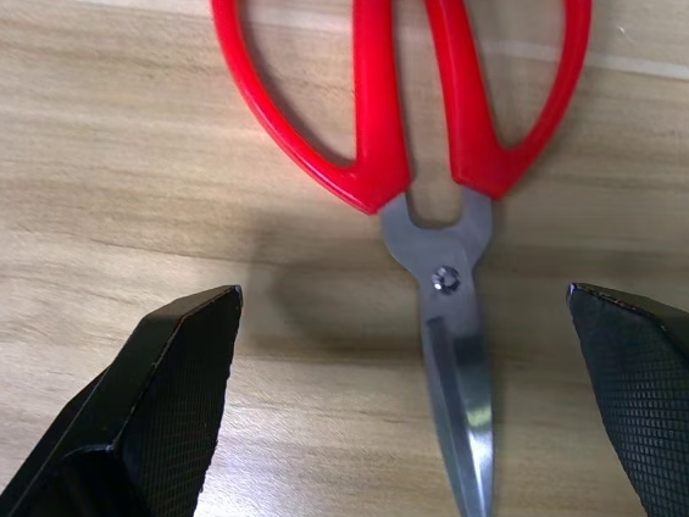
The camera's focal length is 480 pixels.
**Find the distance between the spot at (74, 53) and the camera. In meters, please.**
0.117 meters

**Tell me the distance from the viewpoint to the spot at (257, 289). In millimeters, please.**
113 millimeters

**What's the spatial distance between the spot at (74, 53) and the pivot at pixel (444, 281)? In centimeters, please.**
10.5 centimeters

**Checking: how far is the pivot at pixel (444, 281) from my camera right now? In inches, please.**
4.4 inches

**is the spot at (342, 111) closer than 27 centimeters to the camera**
Yes

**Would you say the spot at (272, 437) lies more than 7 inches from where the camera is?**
No

